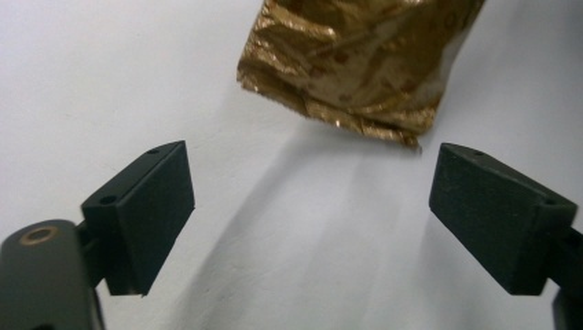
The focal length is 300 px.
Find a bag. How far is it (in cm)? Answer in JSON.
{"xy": [356, 62], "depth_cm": 11.5}
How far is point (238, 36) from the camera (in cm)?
19.5
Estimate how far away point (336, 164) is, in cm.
14.1
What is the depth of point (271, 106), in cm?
16.1
